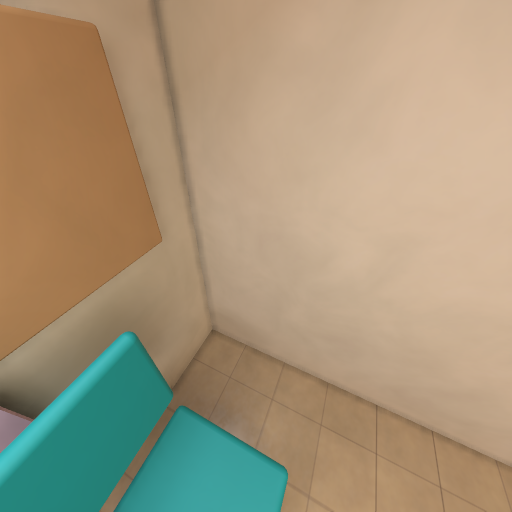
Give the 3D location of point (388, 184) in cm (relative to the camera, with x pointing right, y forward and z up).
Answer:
(37.6, 60.2, 20.3)

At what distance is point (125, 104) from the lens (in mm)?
588

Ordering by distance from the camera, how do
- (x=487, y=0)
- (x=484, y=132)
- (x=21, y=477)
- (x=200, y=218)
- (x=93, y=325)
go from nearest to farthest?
(x=21, y=477), (x=487, y=0), (x=484, y=132), (x=93, y=325), (x=200, y=218)

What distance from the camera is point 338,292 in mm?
913

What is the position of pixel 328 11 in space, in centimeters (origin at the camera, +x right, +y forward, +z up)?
(15.7, 45.9, 53.0)

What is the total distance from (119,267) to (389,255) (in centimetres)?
87.5

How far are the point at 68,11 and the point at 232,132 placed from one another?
1.363ft

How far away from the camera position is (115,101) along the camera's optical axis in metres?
0.500

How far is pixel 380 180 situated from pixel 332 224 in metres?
0.194

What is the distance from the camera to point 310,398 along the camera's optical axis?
4.372ft

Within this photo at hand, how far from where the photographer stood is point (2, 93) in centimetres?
34.5

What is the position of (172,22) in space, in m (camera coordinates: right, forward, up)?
(-0.232, 0.587, 0.648)

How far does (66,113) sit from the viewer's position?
425 millimetres

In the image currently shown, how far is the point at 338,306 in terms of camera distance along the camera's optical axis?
96.1 cm

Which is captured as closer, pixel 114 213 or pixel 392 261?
pixel 114 213

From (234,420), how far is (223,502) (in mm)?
589

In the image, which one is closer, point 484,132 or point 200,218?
point 484,132

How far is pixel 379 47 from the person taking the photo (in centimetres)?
45.9

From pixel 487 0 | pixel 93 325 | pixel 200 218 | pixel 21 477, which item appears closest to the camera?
pixel 21 477

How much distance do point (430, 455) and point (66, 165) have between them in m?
1.986

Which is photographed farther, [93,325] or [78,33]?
[93,325]

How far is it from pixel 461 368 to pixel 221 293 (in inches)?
46.14

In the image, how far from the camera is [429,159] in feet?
1.750
